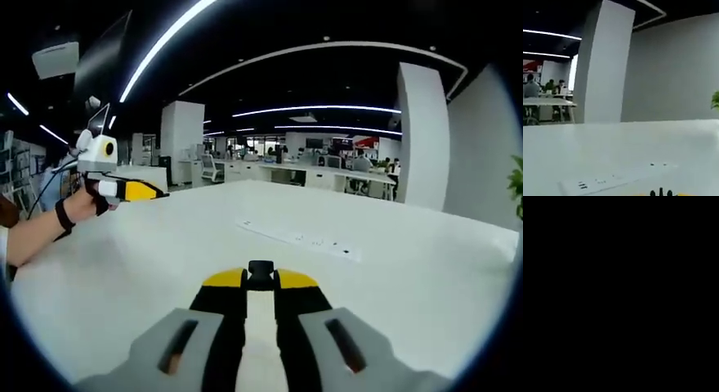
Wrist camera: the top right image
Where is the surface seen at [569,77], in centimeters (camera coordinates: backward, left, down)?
(-520.9, 166.9, -67.9)

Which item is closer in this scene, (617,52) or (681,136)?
(681,136)

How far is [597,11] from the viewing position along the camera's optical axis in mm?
2761

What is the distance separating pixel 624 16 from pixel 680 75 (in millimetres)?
1539

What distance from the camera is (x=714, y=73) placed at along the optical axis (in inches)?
86.53

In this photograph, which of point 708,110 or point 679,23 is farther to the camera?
point 679,23

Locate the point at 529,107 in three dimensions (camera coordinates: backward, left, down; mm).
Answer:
(-3418, 2118, 145)

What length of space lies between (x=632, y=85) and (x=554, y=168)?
346.3 centimetres

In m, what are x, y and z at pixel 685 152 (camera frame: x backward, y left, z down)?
(-0.514, -0.216, 0.184)

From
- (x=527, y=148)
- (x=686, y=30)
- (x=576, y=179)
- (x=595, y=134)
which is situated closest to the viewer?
(x=576, y=179)

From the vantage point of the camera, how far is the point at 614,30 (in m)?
2.858

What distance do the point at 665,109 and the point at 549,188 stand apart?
2.835 metres

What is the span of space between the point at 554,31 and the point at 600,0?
244.1 centimetres

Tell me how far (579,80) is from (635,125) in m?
2.188

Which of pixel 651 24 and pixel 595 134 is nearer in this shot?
pixel 595 134

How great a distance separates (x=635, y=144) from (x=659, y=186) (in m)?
0.287

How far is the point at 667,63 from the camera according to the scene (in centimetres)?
298.9

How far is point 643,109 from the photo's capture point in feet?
11.216

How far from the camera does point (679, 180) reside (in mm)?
321

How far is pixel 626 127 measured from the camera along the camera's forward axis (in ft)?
2.845

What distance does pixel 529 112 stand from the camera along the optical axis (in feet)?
11.194

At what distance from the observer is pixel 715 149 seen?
55.1 cm

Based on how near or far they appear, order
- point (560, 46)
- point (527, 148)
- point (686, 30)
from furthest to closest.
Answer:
point (560, 46), point (686, 30), point (527, 148)
